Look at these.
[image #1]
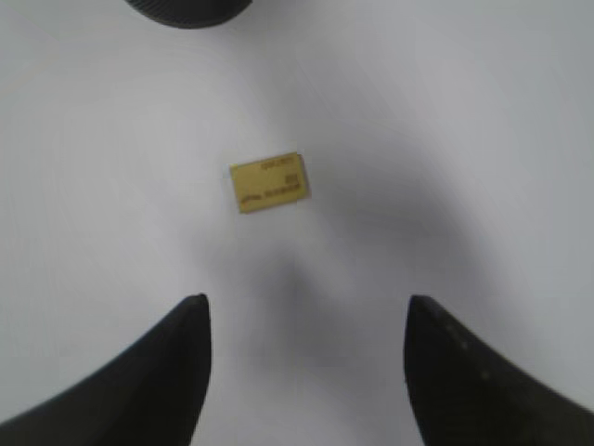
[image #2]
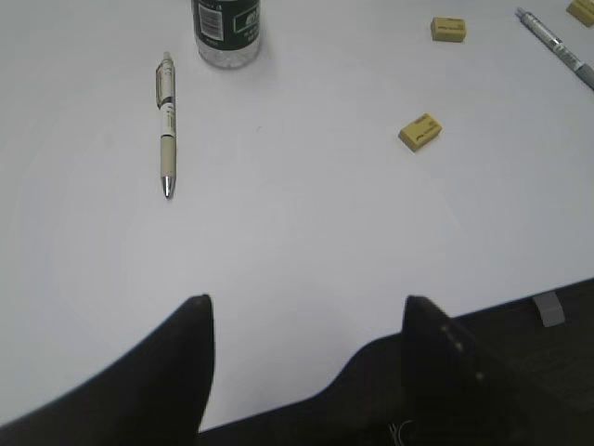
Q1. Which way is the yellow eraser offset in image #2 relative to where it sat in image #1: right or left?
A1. right

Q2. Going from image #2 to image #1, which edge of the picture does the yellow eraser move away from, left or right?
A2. right

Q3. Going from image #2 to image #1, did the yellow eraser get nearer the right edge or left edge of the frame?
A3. left edge

